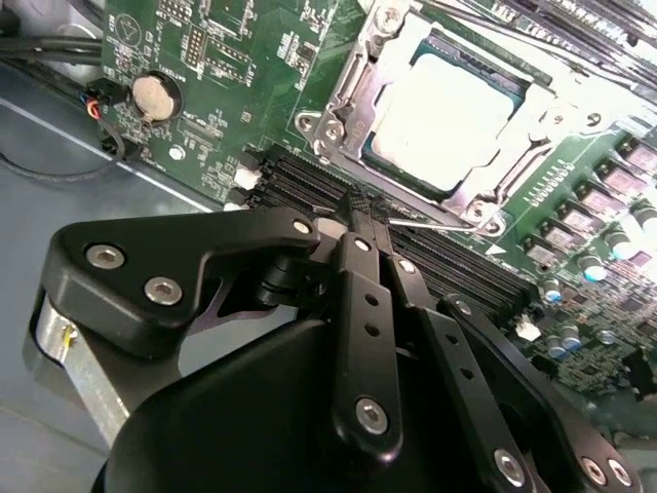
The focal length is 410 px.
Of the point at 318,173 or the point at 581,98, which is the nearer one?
the point at 581,98

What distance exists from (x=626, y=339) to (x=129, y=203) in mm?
248

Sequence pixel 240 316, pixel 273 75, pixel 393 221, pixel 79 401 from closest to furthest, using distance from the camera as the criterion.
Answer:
1. pixel 79 401
2. pixel 240 316
3. pixel 273 75
4. pixel 393 221

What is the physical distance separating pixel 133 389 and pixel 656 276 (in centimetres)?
20.4

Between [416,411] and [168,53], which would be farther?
[168,53]

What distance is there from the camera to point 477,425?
69mm

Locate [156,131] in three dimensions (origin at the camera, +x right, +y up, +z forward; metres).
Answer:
(-0.083, 0.055, 0.197)

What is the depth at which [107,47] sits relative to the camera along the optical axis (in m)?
0.178

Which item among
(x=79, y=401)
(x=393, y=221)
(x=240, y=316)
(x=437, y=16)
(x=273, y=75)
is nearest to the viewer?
(x=79, y=401)

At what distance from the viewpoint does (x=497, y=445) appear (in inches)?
2.65

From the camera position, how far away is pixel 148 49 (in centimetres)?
17.4

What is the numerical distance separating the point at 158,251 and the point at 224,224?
2.0 centimetres

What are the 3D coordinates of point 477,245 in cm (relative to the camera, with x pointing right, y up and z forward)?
(7.0, -0.1, 18.7)

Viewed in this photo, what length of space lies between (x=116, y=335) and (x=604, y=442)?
0.327ft

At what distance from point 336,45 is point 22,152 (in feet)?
0.491

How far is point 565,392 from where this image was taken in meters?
0.223

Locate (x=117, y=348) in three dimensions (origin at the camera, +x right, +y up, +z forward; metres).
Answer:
(-0.036, -0.018, 0.070)

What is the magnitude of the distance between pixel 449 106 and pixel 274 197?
0.293ft

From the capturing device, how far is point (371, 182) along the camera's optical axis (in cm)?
18.2

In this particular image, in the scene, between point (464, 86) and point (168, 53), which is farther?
point (168, 53)

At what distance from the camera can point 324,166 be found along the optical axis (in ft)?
0.602

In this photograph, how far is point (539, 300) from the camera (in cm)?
18.5

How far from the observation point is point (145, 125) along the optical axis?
0.186 meters
